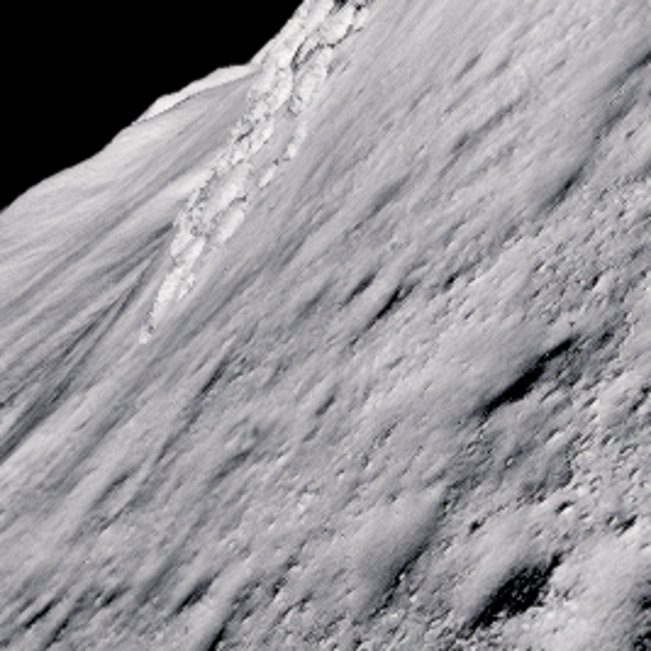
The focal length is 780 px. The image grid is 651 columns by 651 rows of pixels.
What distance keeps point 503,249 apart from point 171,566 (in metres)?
4.80

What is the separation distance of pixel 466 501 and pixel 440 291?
123 inches

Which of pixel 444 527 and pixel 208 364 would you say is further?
pixel 208 364

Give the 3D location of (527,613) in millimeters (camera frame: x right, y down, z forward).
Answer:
(1129, 1602, 4053)

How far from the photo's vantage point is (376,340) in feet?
27.1

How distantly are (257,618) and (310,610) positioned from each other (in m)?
0.73

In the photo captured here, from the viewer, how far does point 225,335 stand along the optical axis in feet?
42.3

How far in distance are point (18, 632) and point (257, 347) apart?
5227 mm

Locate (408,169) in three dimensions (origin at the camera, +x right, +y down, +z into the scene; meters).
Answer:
(1.19, -2.04, 11.34)

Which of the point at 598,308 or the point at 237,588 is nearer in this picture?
the point at 598,308

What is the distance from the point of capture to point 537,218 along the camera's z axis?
747 centimetres

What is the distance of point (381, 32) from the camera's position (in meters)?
17.0

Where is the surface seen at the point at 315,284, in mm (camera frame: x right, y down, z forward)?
(-90, -481, 11126)

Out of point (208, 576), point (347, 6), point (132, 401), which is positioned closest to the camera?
point (208, 576)

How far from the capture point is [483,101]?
10743 mm

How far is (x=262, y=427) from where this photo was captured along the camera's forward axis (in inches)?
359

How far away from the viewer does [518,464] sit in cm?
509

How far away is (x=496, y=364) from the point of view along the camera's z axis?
624 centimetres

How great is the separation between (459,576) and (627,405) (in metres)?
1.51

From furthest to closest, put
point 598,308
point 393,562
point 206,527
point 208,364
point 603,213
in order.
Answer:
1. point 208,364
2. point 206,527
3. point 603,213
4. point 598,308
5. point 393,562

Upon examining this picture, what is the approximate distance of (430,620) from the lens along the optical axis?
461 cm

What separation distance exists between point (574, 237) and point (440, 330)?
1.46 metres

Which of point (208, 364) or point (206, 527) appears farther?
point (208, 364)
